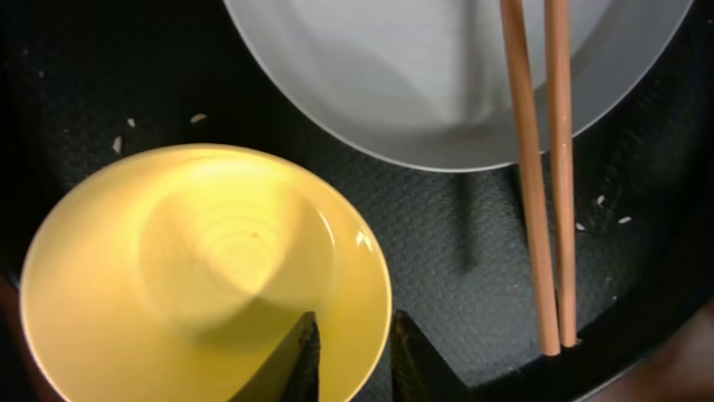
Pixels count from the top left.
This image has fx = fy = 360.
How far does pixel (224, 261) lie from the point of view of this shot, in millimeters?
165 millimeters
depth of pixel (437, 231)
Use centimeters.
18.1 centimeters
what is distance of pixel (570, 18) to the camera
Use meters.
0.156 meters
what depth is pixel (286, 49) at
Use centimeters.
14.0 centimeters
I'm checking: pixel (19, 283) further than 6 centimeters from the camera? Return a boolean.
true
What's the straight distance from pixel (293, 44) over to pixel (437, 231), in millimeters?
108 millimeters
